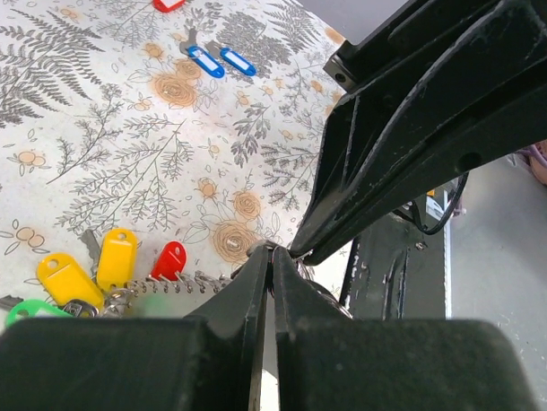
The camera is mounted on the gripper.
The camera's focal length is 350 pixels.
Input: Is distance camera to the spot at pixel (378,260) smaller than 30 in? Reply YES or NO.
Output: YES
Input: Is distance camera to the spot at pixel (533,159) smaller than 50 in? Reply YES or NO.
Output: YES
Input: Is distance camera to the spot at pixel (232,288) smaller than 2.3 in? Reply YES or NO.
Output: NO
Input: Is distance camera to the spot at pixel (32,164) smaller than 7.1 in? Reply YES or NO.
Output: NO
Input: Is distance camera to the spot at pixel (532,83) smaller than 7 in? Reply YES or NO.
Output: YES
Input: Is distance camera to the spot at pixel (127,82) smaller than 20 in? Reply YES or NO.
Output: YES
